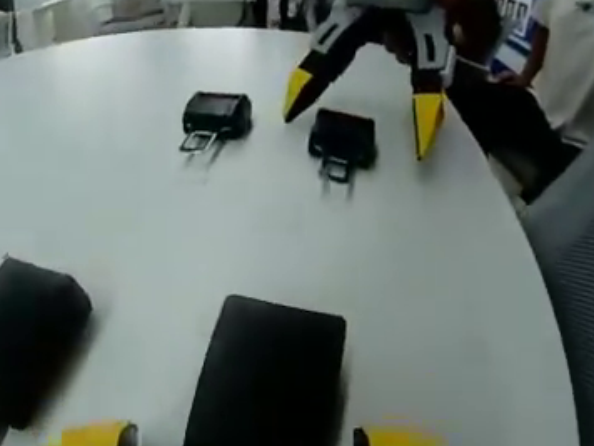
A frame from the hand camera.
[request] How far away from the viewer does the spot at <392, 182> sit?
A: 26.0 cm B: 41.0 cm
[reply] A
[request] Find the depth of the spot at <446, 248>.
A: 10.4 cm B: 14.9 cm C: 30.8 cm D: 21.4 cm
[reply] D
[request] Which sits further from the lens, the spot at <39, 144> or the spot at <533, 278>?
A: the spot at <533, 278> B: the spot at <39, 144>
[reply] B
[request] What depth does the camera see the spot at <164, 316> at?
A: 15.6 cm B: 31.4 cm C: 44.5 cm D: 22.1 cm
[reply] A
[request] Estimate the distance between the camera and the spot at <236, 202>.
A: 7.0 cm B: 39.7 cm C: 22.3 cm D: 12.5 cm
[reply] C
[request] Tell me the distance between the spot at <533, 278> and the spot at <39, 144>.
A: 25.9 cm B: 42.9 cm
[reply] B
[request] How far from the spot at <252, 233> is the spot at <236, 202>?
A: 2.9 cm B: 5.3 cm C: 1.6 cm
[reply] A
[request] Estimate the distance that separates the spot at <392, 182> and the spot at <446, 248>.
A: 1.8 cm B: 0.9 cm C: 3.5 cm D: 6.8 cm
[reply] D
